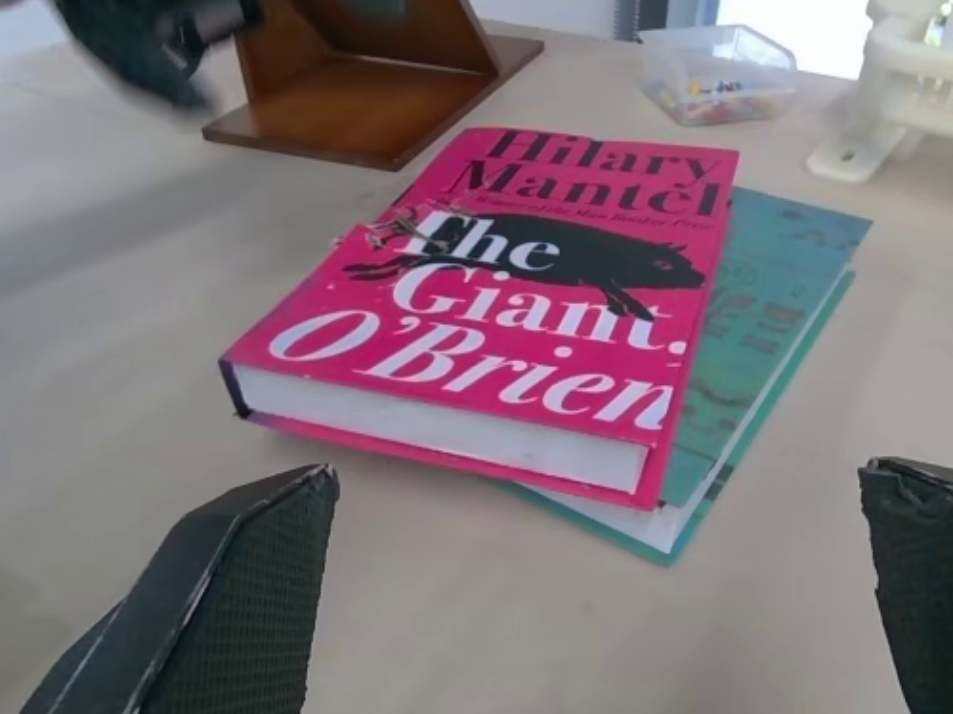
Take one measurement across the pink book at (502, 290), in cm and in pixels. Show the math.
Actual span ≈ 15.6 cm
Endpoints: (331, 254), (697, 332)
Span in pixels = √((697 - 331)² + (332 - 254)²) = 374 px
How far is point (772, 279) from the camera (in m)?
0.343
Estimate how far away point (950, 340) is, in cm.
35.9
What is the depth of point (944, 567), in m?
0.080
